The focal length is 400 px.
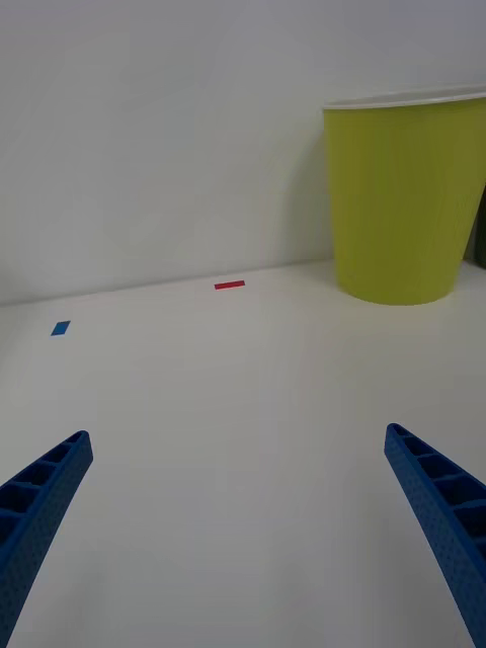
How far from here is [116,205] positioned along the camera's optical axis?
56.6cm

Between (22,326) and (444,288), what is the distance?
56.9 cm

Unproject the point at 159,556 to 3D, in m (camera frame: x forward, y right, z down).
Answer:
(0.243, -0.051, 0.142)

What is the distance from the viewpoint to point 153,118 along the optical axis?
0.513m

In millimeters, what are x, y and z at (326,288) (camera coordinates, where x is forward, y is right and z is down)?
(571, 122, -54)

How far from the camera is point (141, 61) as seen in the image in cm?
47.8

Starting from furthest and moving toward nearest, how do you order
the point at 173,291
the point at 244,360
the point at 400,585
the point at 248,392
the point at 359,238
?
the point at 173,291, the point at 359,238, the point at 244,360, the point at 248,392, the point at 400,585

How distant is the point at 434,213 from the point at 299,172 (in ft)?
0.696

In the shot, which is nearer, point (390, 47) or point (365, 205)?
point (365, 205)

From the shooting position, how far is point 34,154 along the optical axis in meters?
0.519

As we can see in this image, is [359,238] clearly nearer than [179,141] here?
Yes

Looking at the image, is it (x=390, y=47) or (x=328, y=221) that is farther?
(x=328, y=221)

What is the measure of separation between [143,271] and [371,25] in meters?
0.447

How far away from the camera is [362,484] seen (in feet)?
0.910

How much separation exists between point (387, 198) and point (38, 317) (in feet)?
1.616

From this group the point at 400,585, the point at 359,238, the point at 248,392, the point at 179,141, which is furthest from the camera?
the point at 179,141

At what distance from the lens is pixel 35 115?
0.496 meters

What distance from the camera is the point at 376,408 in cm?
34.7

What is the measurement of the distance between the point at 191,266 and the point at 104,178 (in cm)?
17.7

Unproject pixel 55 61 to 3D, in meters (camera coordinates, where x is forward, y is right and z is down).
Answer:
(0.469, -0.222, -0.315)

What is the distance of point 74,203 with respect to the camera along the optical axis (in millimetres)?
557

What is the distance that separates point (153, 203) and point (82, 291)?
0.184 m

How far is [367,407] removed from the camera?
0.350m
